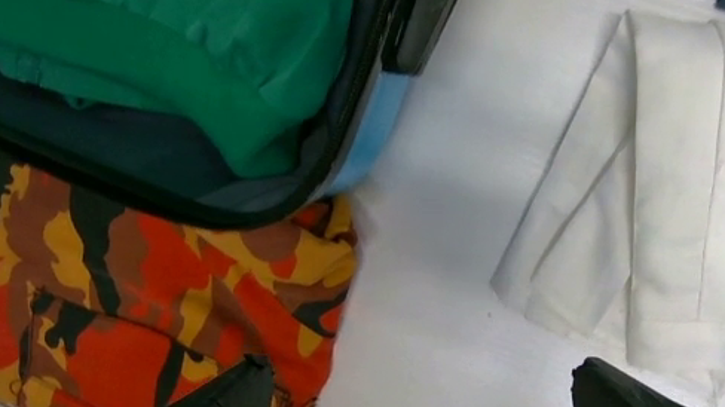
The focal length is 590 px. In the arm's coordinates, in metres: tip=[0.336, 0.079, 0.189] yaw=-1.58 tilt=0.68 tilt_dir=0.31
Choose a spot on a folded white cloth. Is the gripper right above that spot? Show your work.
Folded white cloth: pixel (719, 187)
Where the gripper would land: (510, 246)
Error right in the picture ≈ 0.104 m
Error up in the picture ≈ 0.037 m
Picture right, in the arm's axes = (cos(yaw), sin(yaw)) = (cos(-1.58), sin(-1.58)) = (-0.009, -1.000)
Picture up, in the arm's axes = (-sin(yaw), cos(yaw)) = (1.000, -0.009)
Move = error right × picture right + error up × picture up = 0.104 × (-0.009, -1.000) + 0.037 × (1.000, -0.009) = (0.036, -0.104) m
Target = tip + move = (0.336, 0.079) + (0.036, -0.104) = (0.372, -0.025) m
Length of the move = √(0.036² + (-0.104)²) = 0.110 m
Lined up (within 0.02 m)? 0.110 ≥ 0.02, so no
